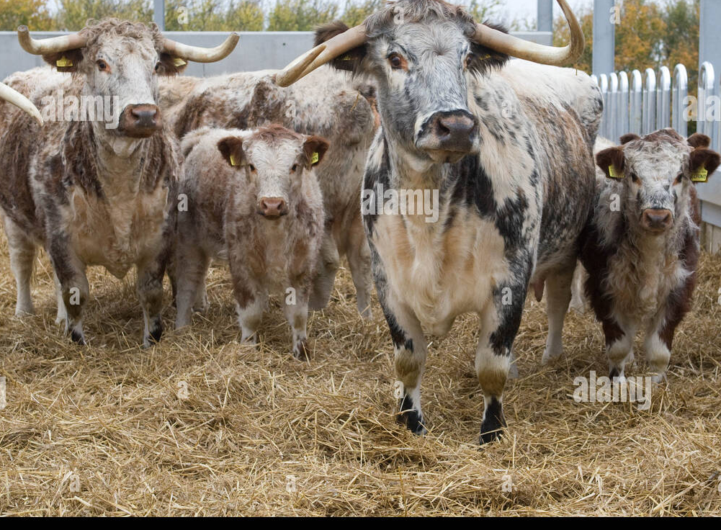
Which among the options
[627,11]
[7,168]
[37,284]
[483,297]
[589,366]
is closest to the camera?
[483,297]

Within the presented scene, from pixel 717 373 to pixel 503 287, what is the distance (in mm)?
1823

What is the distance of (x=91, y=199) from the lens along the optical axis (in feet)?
19.2

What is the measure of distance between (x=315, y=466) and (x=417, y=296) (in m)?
0.84

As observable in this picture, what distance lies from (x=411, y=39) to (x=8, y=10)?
18.1 metres

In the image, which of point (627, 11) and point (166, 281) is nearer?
point (166, 281)

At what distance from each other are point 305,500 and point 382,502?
28cm

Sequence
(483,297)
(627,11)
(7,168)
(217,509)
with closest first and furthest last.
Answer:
(217,509), (483,297), (7,168), (627,11)

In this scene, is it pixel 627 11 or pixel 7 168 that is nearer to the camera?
pixel 7 168

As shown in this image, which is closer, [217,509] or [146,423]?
[217,509]

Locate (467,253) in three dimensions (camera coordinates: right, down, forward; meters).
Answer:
(0.46, -0.05, 4.18)

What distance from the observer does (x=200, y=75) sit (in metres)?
11.9

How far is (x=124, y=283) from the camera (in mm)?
7755

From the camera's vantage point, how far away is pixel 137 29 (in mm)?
5699

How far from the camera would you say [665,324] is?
506cm

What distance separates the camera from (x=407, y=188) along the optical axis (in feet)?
13.6

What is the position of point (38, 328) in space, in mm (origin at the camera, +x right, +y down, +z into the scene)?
(-2100, 410, 6514)

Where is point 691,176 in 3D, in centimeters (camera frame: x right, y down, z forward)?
(172, -46, 504)

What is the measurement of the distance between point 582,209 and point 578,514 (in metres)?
2.18

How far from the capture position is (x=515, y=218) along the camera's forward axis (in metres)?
4.23

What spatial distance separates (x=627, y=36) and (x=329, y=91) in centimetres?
2407
